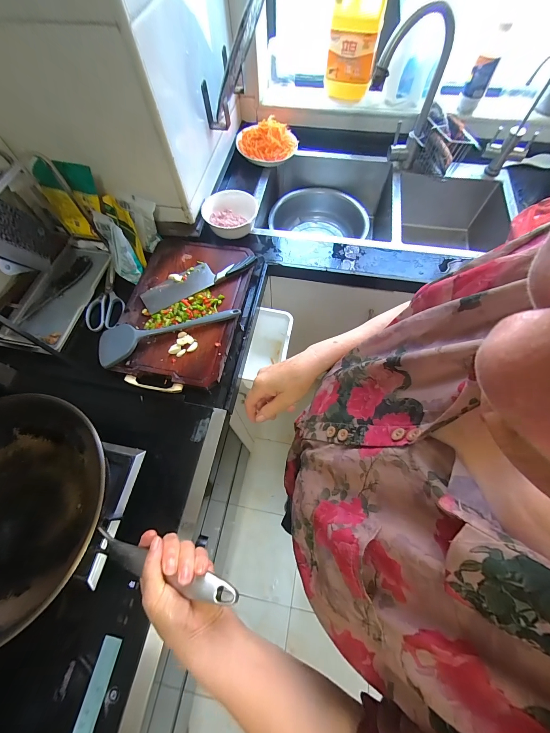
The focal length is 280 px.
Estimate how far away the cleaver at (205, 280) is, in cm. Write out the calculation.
Opposite edges: (145, 308), (254, 254)
Physical size ≈ 29.7 cm
Size in the image = √((254 − 145)² + (308 − 254)²) = 122 px
Distance = focal length × physical size ÷ size in the image = 280 × 29.7 ÷ 122 = 68.2 cm
